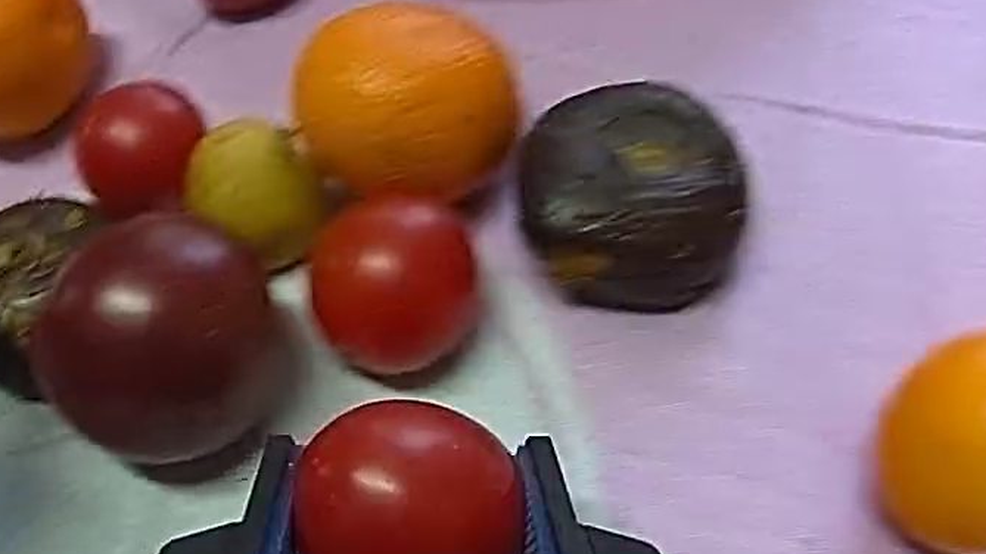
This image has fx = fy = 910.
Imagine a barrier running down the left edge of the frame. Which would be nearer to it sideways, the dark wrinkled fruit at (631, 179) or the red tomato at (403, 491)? The red tomato.
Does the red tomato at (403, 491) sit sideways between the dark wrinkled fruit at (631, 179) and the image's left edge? Yes.
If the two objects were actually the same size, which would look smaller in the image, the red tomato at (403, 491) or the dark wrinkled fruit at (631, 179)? The dark wrinkled fruit.
